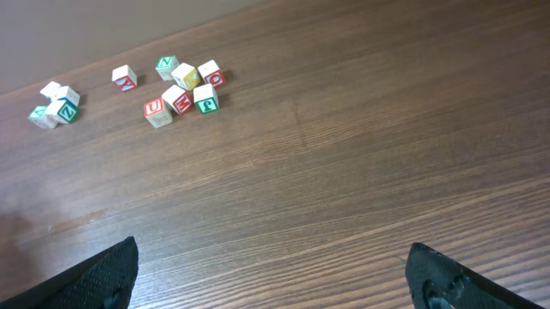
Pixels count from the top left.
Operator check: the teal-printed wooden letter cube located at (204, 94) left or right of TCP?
left
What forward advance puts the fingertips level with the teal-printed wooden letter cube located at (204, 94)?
34.6 cm
